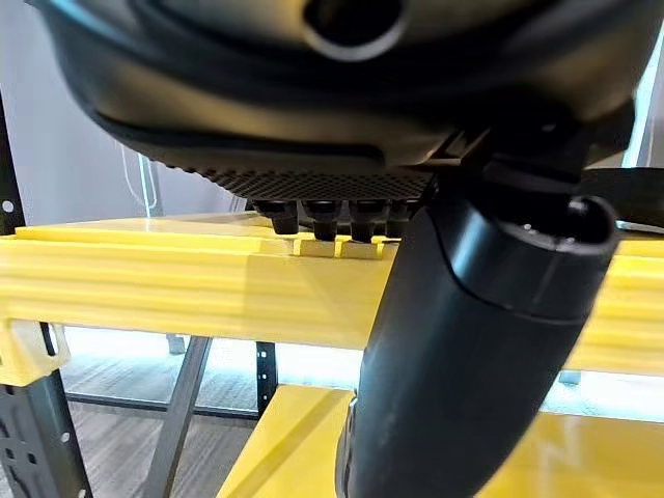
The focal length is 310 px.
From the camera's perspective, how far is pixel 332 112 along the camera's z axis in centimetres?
5.0

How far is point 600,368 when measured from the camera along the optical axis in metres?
0.141

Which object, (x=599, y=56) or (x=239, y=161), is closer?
(x=599, y=56)

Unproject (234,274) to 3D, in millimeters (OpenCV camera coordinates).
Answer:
(-59, 7, 166)

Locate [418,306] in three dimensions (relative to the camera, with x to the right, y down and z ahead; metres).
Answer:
(0.014, 0.009, 0.063)

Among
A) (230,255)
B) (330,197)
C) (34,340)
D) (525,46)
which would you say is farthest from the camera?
(34,340)

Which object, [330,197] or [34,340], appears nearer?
[330,197]

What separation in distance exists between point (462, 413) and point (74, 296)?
232mm

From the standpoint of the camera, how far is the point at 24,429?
26.3 cm

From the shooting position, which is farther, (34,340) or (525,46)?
(34,340)

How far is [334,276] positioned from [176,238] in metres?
0.095

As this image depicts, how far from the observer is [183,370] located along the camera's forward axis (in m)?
0.510

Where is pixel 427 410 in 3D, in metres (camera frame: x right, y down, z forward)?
(0.016, 0.030, 0.063)

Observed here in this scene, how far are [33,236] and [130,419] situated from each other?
1.092 meters

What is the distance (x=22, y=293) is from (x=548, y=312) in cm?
28.4

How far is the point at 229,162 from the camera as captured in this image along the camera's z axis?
6.3 cm

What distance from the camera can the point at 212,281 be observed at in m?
0.170

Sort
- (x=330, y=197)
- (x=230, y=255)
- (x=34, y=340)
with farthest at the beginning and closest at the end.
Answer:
1. (x=34, y=340)
2. (x=230, y=255)
3. (x=330, y=197)

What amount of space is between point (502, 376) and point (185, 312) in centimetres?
17.4

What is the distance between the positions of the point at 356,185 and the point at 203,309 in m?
0.138

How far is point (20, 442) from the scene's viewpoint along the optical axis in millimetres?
272

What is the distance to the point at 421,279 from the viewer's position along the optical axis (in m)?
0.062

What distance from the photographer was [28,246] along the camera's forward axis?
0.613ft
